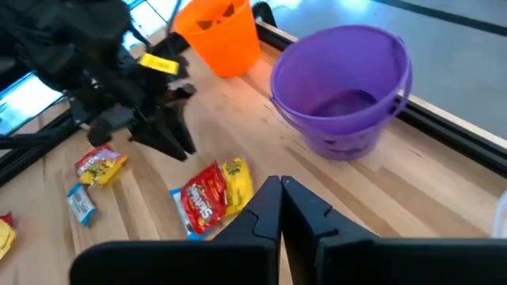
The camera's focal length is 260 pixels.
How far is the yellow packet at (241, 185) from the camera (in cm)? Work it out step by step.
Physical span ≈ 3.4 cm
Edges: (227, 187), (252, 185)
Span in the image = √((252 − 227)² + (187 − 185)²) = 25 px
Distance from the camera = focal length × physical span ÷ span in the image = 260 × 3.4 ÷ 25 = 35.4 cm
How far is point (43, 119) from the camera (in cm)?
66.5
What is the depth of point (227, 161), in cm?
38.9
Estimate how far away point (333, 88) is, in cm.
36.3
